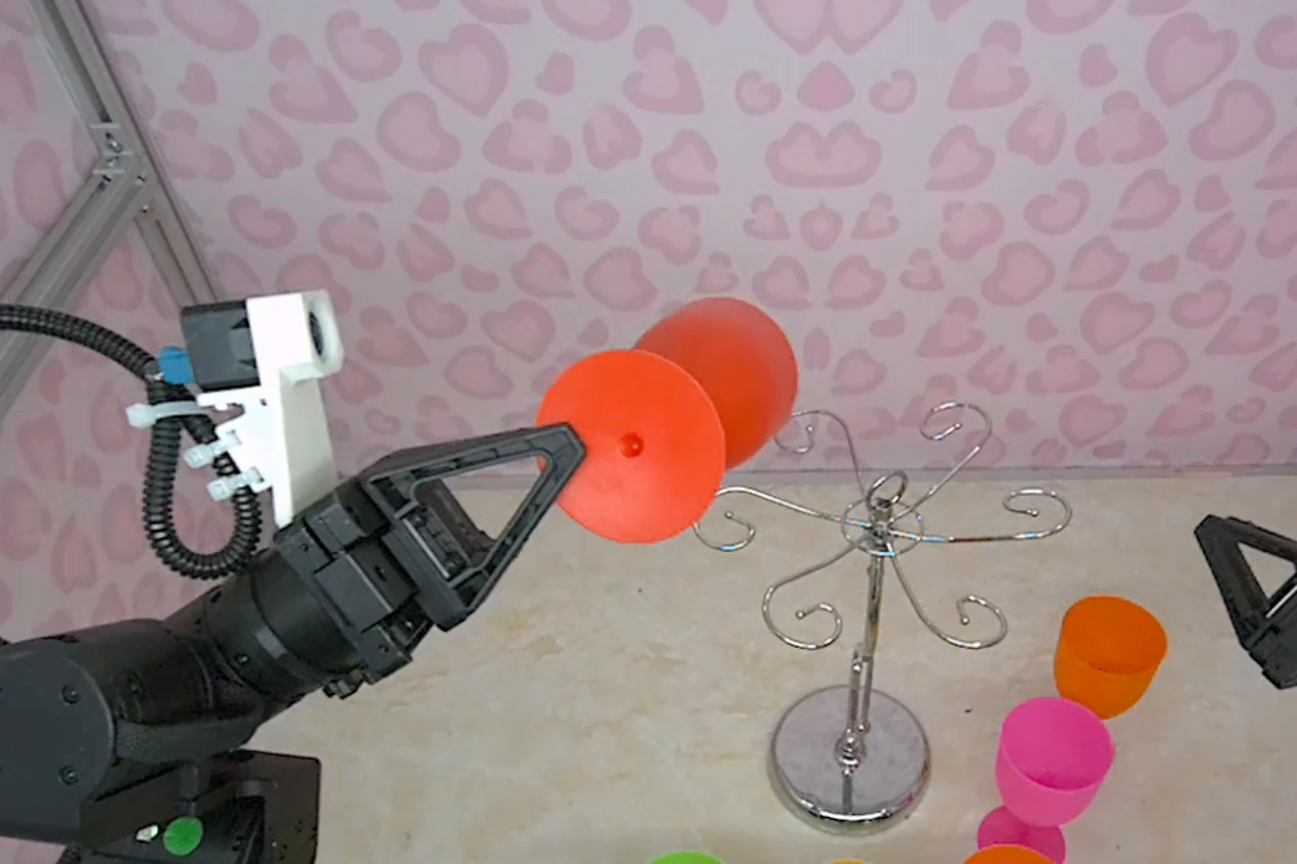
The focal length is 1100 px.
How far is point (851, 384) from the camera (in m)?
1.165
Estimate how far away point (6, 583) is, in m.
0.828
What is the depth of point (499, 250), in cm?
105.1
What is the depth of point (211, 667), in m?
0.405
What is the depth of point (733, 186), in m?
1.006
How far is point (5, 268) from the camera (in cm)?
82.1
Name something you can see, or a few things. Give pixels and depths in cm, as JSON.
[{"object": "pink wine glass", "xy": [1053, 758], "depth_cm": 87.6}]
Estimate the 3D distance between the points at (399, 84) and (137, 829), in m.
0.745
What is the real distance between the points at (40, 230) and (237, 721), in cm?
63.7
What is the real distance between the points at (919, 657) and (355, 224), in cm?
67.0
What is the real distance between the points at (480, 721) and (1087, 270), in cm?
72.5
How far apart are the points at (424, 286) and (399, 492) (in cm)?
73.6
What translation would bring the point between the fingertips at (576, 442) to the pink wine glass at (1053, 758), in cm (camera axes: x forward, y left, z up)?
44.8, -30.5, -20.0
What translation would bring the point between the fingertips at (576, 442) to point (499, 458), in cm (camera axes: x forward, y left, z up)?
-0.7, 2.8, -0.7
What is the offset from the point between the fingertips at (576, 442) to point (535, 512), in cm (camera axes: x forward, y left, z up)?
-0.1, 1.6, -2.8
